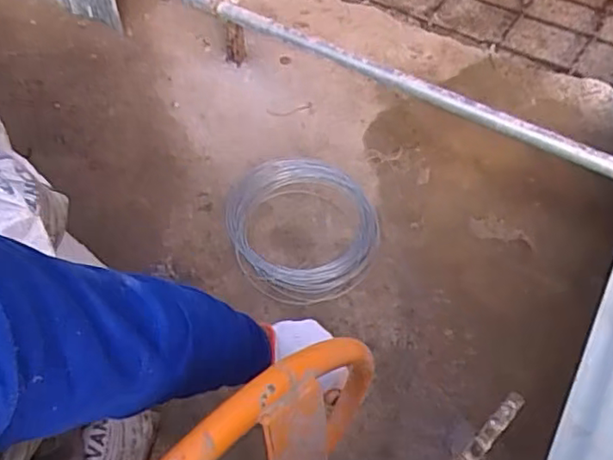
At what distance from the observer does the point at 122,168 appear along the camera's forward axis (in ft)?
6.222

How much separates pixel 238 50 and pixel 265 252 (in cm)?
81.5

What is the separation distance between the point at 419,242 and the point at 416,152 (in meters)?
0.320

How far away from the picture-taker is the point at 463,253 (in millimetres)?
1702

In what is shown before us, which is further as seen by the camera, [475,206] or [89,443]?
[475,206]

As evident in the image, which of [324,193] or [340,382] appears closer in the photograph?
[340,382]

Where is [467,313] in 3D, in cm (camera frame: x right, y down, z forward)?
(42.7, 22.1, 161.1)

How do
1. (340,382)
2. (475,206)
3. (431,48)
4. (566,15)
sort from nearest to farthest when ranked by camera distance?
(340,382) → (475,206) → (431,48) → (566,15)

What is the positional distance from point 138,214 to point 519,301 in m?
1.110

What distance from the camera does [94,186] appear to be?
71.91 inches

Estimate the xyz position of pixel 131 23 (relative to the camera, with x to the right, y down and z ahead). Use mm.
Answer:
(-667, -785, 2294)

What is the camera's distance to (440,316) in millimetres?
1571

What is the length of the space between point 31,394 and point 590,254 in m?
1.604

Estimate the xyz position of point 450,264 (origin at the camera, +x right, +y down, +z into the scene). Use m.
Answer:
(0.401, 0.095, 1.684)

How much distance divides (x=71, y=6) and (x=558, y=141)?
5.861 feet

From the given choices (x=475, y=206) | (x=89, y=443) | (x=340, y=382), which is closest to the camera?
(x=340, y=382)

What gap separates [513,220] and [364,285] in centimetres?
48.3

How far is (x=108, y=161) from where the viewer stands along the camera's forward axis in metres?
1.913

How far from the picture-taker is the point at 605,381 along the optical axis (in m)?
1.102

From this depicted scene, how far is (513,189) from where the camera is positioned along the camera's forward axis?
176.4cm

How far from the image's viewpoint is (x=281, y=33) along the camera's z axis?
1.828 m

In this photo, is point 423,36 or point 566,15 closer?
point 423,36

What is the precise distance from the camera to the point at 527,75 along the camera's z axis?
6.675ft
